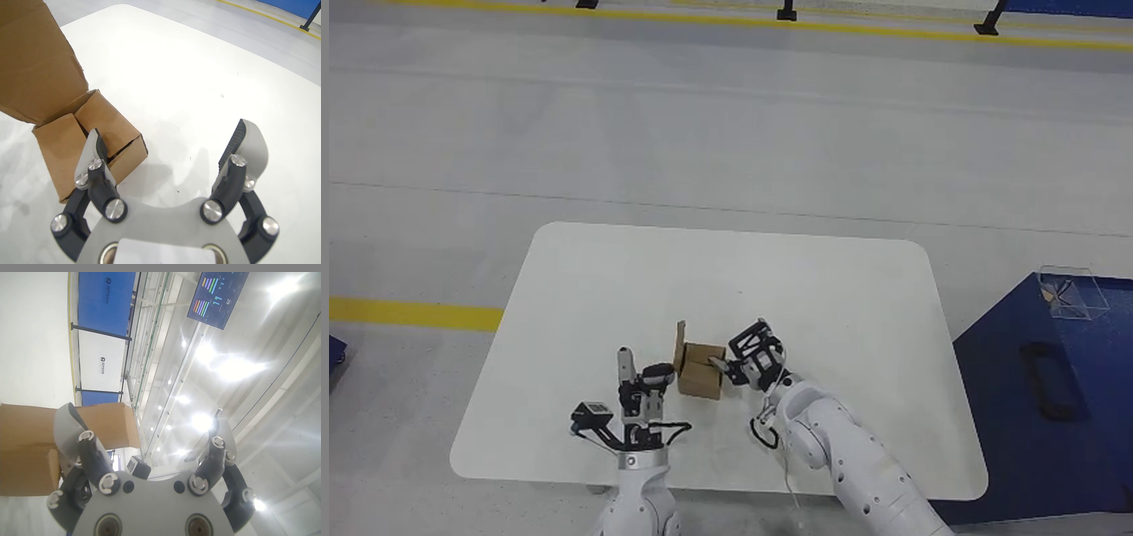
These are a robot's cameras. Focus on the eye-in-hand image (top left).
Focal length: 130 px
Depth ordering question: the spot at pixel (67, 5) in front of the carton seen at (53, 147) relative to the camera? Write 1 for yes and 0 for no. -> 0
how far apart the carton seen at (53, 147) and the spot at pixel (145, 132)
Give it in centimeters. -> 12.2 centimeters
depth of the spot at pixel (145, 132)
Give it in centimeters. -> 21.5 centimeters
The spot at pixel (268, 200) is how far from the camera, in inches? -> 6.7 inches
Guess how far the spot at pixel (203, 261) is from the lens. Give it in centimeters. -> 4.7 centimeters
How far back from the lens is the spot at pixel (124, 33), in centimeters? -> 34.8 centimeters
